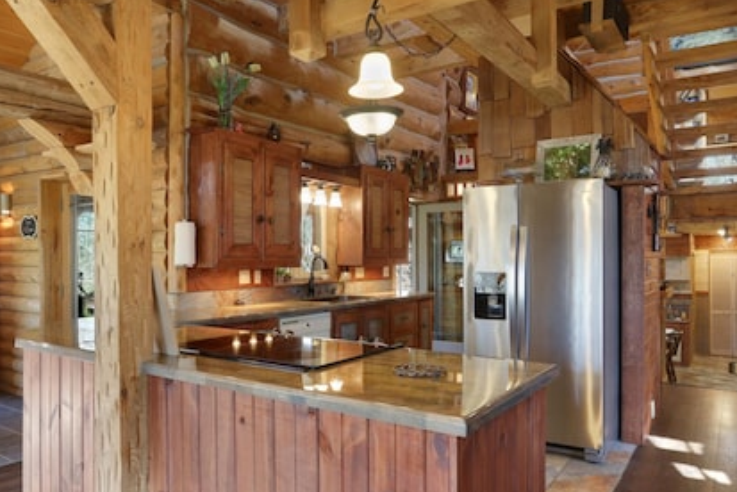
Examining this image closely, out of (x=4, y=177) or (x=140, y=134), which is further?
(x=4, y=177)

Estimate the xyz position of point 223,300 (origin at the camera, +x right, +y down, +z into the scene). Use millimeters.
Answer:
(-1118, 420, 4382)

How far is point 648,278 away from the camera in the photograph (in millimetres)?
4475

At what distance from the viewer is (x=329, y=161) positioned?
5.58 metres

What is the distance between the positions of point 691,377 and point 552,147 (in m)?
5.86

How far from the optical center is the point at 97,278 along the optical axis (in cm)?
217

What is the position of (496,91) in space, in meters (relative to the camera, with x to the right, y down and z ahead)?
(1.14, -1.37, 5.26)

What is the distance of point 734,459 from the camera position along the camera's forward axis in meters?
3.93

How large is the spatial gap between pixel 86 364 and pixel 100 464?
461 mm

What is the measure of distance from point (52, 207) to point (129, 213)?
13.1 ft

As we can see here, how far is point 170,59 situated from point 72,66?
6.77ft

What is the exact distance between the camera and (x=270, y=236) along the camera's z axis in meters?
4.43

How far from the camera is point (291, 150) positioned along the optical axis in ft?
15.2

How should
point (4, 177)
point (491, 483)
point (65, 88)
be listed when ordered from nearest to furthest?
1. point (491, 483)
2. point (65, 88)
3. point (4, 177)

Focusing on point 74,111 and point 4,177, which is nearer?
point 74,111

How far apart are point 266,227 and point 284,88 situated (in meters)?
1.38

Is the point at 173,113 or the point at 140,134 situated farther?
the point at 173,113

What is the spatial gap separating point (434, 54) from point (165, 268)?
3239 millimetres

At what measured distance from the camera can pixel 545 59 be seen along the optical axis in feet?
12.9

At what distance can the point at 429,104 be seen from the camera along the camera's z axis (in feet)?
23.1

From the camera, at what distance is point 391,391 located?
176cm

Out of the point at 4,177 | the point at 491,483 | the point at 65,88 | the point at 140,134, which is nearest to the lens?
the point at 491,483

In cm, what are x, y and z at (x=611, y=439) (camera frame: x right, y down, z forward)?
(172, 138, 419)
